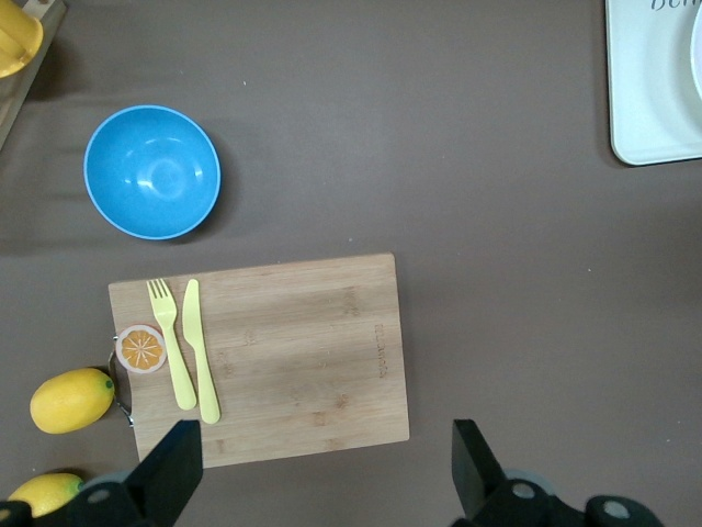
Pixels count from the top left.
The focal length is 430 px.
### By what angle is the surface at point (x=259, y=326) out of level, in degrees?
Roughly 0 deg

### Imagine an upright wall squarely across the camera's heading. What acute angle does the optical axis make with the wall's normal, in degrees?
Roughly 82 deg

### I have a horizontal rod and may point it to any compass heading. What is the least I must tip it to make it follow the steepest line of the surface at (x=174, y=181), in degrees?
Roughly 1 deg

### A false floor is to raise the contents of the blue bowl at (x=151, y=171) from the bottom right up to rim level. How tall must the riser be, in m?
Roughly 0.042 meters

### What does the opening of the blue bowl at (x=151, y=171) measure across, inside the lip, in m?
Roughly 0.124 meters

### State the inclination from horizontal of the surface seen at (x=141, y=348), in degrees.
Roughly 1 deg

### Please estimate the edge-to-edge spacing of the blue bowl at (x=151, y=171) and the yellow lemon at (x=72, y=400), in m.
Roughly 0.159 meters

